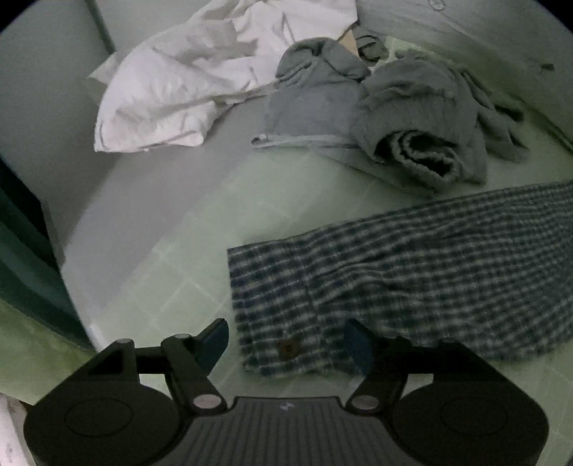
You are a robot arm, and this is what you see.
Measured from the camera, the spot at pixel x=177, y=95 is 24 cm away.
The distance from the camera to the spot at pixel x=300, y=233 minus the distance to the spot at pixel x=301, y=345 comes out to 4 cm.
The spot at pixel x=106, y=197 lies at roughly 27 cm from the camera.
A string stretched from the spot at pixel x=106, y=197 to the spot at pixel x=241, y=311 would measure 24 cm.
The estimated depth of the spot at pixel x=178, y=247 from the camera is 23 cm.
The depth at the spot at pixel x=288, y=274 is 20 cm.
